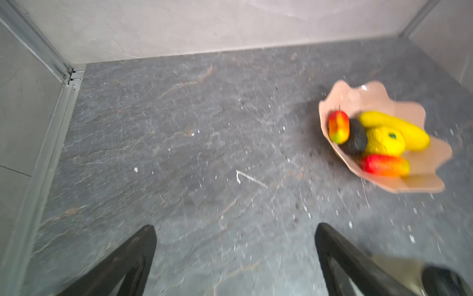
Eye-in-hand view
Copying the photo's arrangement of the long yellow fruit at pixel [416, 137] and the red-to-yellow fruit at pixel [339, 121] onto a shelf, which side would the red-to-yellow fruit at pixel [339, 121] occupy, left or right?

left

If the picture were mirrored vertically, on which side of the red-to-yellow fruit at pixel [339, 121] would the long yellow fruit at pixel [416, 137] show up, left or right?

right

